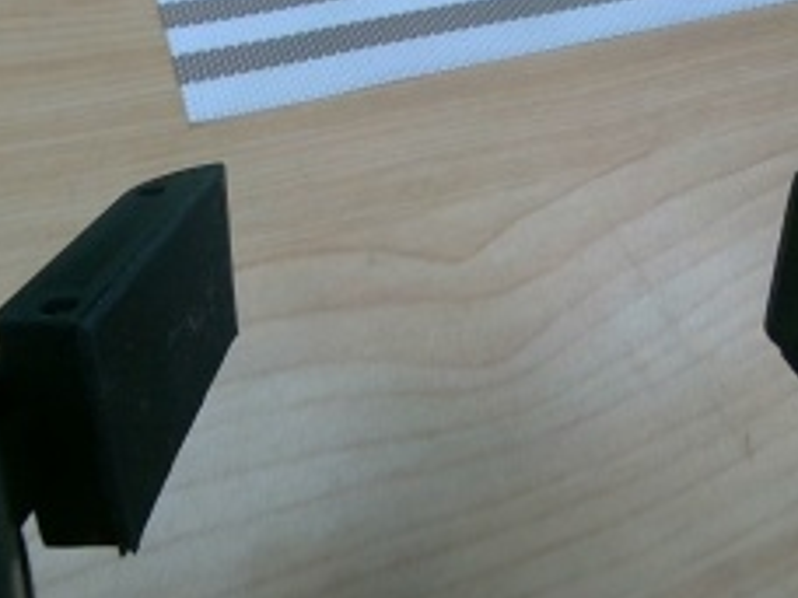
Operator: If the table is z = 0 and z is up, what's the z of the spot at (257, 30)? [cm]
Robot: About 0.0 cm.
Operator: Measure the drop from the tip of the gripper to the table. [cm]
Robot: About 4.8 cm.
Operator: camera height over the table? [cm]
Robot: About 13.9 cm.
